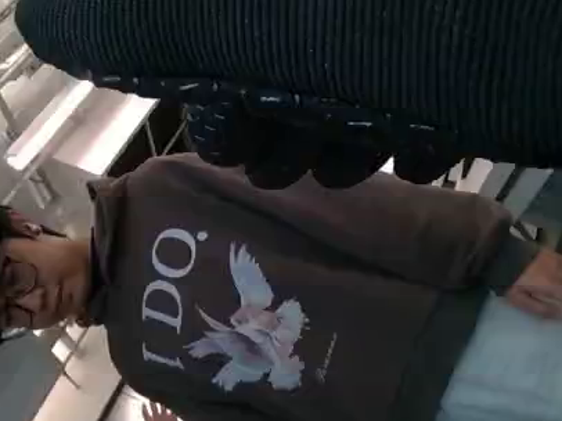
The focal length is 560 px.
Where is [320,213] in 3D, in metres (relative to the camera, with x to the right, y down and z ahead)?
(0.049, 0.005, 0.699)

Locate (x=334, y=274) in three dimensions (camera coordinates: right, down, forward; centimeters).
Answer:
(6.7, 8.2, 70.1)

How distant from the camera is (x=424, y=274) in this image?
2.184 ft

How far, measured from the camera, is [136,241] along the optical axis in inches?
31.25

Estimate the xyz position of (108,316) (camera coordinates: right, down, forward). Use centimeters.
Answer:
(-25.8, 15.9, 82.2)

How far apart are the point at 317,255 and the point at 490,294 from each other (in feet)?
0.714

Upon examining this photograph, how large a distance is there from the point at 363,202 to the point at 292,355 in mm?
220

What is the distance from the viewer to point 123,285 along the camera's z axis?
2.635ft

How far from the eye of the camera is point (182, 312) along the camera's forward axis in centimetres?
77.0

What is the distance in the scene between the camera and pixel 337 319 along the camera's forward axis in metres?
0.700

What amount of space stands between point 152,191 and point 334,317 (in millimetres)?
313

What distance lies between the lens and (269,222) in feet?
2.417

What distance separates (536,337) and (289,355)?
0.304 metres

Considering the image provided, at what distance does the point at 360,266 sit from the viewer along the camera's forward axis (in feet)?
2.321

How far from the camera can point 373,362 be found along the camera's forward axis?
0.686 m

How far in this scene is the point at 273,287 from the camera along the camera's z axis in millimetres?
726

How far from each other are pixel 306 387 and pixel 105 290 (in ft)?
1.072

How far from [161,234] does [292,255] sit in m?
0.192
